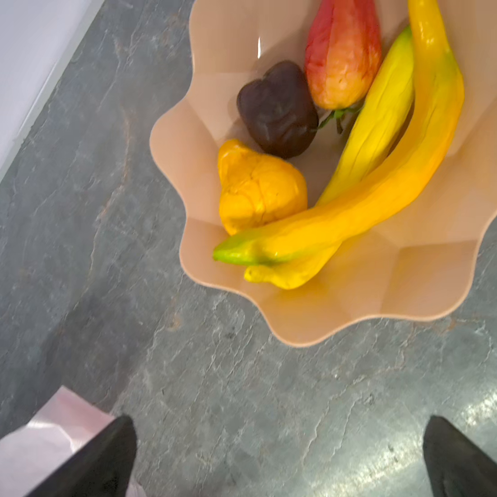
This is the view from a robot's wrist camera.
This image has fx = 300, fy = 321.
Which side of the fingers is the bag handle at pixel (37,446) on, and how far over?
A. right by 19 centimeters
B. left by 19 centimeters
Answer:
B. left by 19 centimeters
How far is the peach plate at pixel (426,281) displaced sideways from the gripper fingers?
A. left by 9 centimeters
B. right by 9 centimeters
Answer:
B. right by 9 centimeters
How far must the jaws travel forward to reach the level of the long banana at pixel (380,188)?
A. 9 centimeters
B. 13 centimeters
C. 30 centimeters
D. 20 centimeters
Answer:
B. 13 centimeters
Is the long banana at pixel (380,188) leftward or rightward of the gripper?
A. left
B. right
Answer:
B. right
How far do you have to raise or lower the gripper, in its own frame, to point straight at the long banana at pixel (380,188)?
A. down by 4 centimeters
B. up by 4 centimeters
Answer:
B. up by 4 centimeters
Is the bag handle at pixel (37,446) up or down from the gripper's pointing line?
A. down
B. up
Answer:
A. down
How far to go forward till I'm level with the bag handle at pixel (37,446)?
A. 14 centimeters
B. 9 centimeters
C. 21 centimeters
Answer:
B. 9 centimeters
